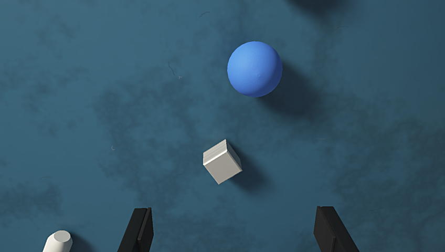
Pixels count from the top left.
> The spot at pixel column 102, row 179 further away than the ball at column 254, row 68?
Yes.
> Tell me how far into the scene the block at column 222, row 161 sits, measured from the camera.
249 mm.
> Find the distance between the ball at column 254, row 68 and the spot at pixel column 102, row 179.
169 mm.
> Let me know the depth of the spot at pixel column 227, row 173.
253 mm.
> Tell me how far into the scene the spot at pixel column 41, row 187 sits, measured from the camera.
276 mm.
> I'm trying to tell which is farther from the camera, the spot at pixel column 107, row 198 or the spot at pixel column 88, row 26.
The spot at pixel column 107, row 198.
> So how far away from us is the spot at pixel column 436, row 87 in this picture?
257 mm.
